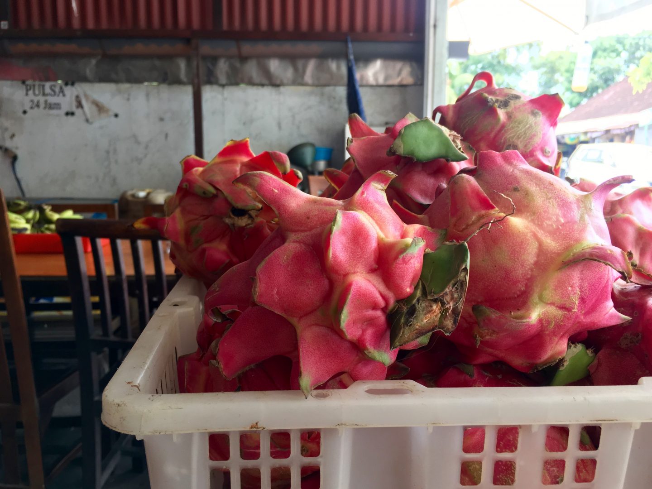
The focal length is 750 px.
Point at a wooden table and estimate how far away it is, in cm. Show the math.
Location: (59, 263)
Opposite edges: (17, 266), (168, 258)
Size in pixels = sqrt((168 - 17)**2 + (266 - 258)**2) = 151 px
Actual size ~ 54.1 cm
Distance = focal length * actual size / size in pixels = 750 * 54.1 / 151 = 268.7 cm
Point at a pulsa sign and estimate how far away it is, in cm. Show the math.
Location: (47, 97)
Opposite edges: (23, 95), (72, 99)
Size in pixels = sqrt((72 - 23)**2 + (99 - 95)**2) = 49 px
Actual size ~ 31.0 cm
Distance = focal length * actual size / size in pixels = 750 * 31.0 / 49 = 474.5 cm
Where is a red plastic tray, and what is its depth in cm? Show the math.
Location: (45, 243)
Opposite edges: (13, 243), (106, 244)
Size in pixels = sqrt((106 - 13)**2 + (244 - 243)**2) = 93 px
Actual size ~ 34.4 cm
Distance = focal length * actual size / size in pixels = 750 * 34.4 / 93 = 277.4 cm
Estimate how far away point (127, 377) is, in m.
1.366
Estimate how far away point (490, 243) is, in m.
1.352
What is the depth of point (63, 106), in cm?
470.1
